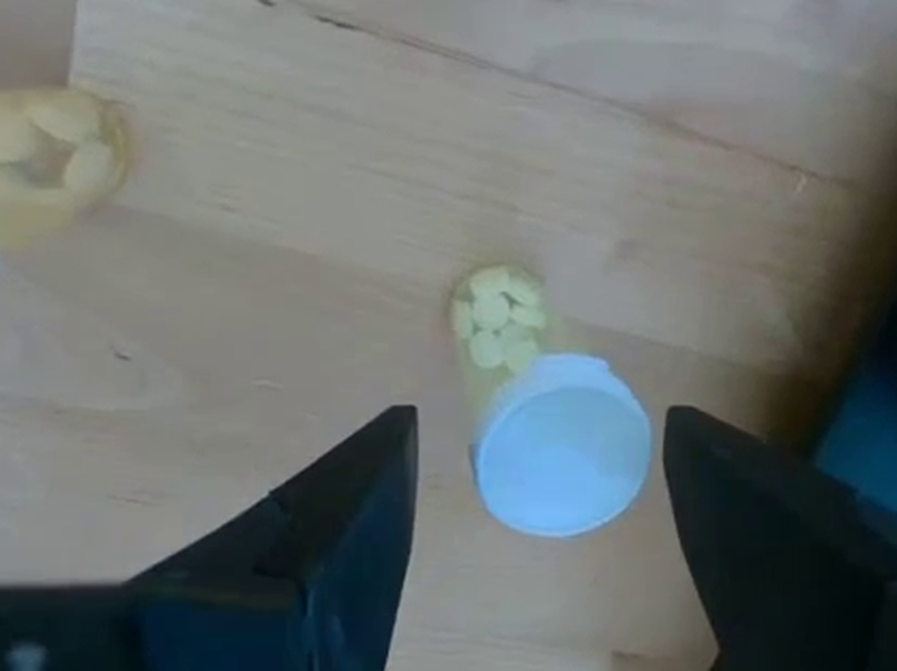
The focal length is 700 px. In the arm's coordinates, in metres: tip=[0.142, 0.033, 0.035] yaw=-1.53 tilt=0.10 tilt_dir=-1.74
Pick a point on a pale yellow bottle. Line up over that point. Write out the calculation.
Pale yellow bottle: pixel (556, 444)
Spot straight below the gripper: (553, 432)
Offset right in the picture ≈ -0.002 m
Offset up in the picture ≈ 0.006 m
Picture right, in the arm's axes = (cos(yaw), sin(yaw)) = (cos(-1.53), sin(-1.53)) = (0.041, -0.999)
Picture up, in the arm's axes = (-sin(yaw), cos(yaw)) = (0.999, 0.041)
Move = offset right × picture right + offset up × picture up = -0.002 × (0.041, -0.999) + 0.006 × (0.999, 0.041) = (0.006, 0.002) m
Goal = tip + move = (0.142, 0.033) + (0.006, 0.002) = (0.148, 0.035) m
Length of the move = √(0.006² + 0.002²) = 0.006 m
Lined up already (within 0.02 m)? 0.006 < 0.02, so yes
